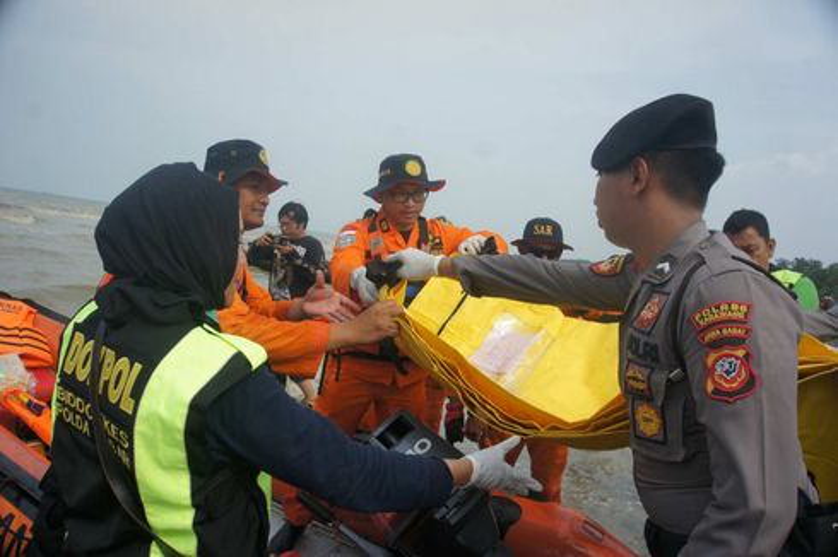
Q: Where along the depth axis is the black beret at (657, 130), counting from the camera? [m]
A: Around 1.33m.
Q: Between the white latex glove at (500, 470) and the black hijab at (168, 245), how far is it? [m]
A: Around 0.93m.
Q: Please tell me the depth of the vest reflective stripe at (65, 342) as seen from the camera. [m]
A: Around 1.38m.
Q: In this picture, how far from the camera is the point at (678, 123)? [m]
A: Around 1.33m.
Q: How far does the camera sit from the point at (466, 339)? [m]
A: Around 2.30m.
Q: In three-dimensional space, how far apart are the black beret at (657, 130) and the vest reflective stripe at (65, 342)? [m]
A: Around 1.23m.
